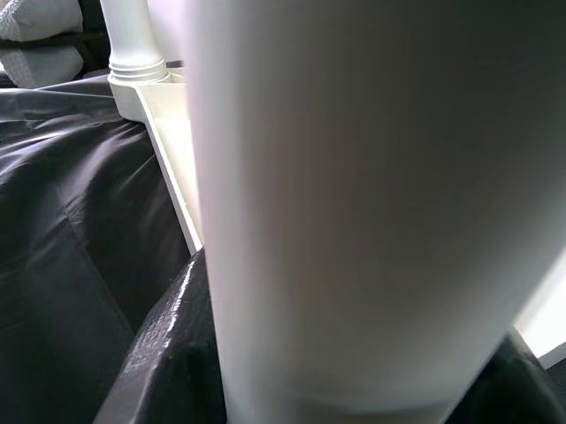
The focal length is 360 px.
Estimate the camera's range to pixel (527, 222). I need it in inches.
2.0 in.
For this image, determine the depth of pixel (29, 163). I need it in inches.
11.4 in.
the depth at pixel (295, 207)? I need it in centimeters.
5.2 cm.
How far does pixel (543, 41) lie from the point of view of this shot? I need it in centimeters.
3.9 cm.
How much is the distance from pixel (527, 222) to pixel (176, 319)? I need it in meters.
0.057 m.
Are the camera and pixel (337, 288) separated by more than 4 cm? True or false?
True.
